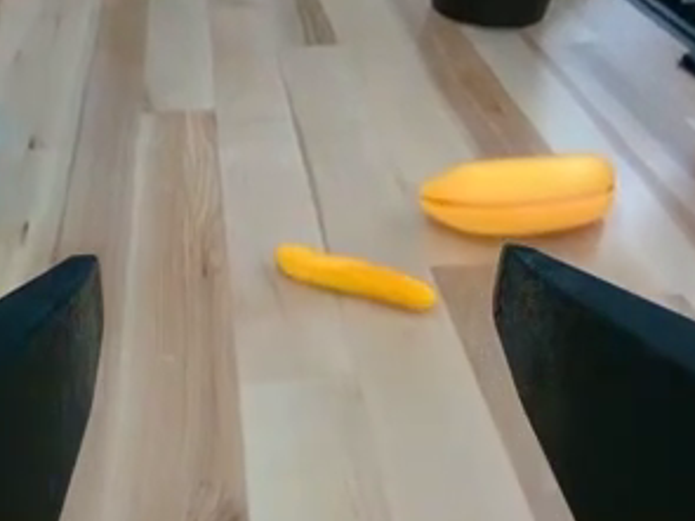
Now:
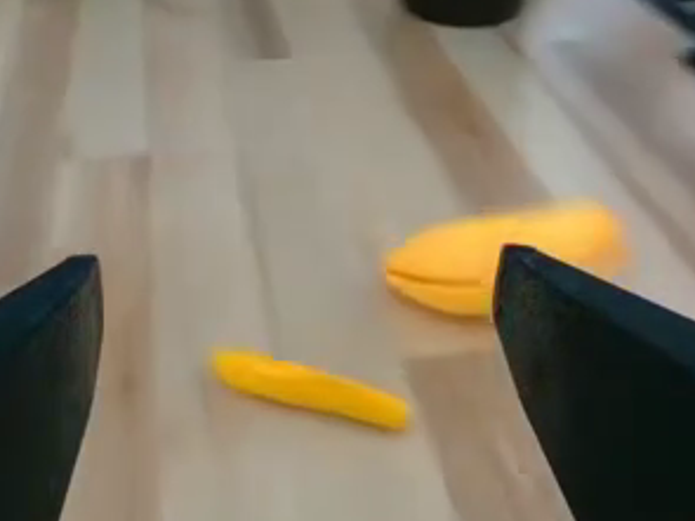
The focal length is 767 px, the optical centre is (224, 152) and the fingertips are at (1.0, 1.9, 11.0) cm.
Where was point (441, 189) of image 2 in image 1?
[466, 147]
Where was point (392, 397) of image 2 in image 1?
[422, 284]
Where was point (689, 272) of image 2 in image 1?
[672, 218]
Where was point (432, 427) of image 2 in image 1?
[454, 311]
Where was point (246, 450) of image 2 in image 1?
[303, 319]
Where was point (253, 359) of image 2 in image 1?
[310, 253]
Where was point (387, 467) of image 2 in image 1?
[418, 337]
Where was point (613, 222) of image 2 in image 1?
[610, 170]
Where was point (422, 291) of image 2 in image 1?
[450, 213]
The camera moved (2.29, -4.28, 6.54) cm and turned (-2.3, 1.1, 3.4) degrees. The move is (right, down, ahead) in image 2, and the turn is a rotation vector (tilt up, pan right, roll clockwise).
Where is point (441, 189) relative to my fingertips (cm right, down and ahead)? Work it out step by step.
Match in image 1: (466, 147)
Lens distortion: small
Corrected for the turn = (466, 147) rotated by (2.3, -1.1, -3.4) degrees = (449, 102)
Disparity in y = 102 - 189 = -87 px
Pixels from centre = 102 - 152 = -50 px
Depth = (focal length * move down - pixels from centre * move ahead) / disparity = (767 * (-4.28) - (-50) * 6.54) / (-87) = (-3282.76 - (-327)) / (-87) = -2955.76 / (-87) = 34.0 cm
Right of the camera = (x - centre x) * depth / focal length = (441 - 224) * 34.0 / 767 = 9.6 cm
Down from the camera = (y - centre y) * depth / focal length = (189 - 152) * 34.0 / 767 = 1.6 cm
From the fingertips = (right, down, depth) - fingertips = (9.6, 1.6, 34.0) - (1.0, 1.9, 11.0) = (8.6, -0.3, 23.0) cm
Between the fingers? no
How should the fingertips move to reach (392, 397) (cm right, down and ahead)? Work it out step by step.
Match in image 1: (422, 284)
Lens distortion: small
Corrected for the turn = (422, 284) rotated by (2.3, -1.1, -3.4) degrees = (412, 241)
Disparity in y = 241 - 397 = -156 px
Pixels from centre = 241 - 152 = 89 px
Depth = (focal length * move down - pixels from centre * move ahead) / disparity = (767 * (-4.28) - 89 * 6.54) / (-156) = (-3282.76 - 582.06) / (-156) = -3864.82 / (-156) = 24.8 cm
Right of the camera = (x - centre x) * depth / focal length = (392 - 224) * 24.8 / 767 = 5.4 cm
Down from the camera = (y - centre y) * depth / focal length = (397 - 152) * 24.8 / 767 = 7.9 cm
From the fingertips = (right, down, depth) - fingertips = (5.4, 7.9, 24.8) - (1.0, 1.9, 11.0) = (4.4, 6.0, 13.8) cm
Between the fingers? no
